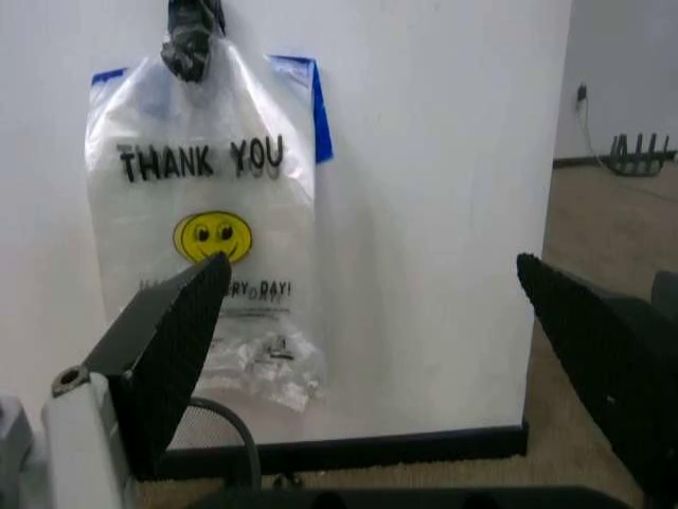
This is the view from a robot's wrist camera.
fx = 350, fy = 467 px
* **the white wall seen at (433, 211) depth from viewpoint:** 53.6 centimetres
